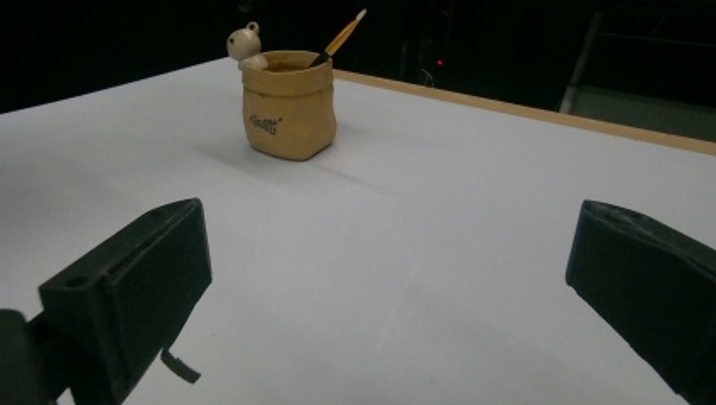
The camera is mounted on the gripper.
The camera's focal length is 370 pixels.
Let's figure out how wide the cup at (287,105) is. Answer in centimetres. Approx. 7.5 centimetres
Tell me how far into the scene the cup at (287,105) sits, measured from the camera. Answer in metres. Approx. 0.293 metres
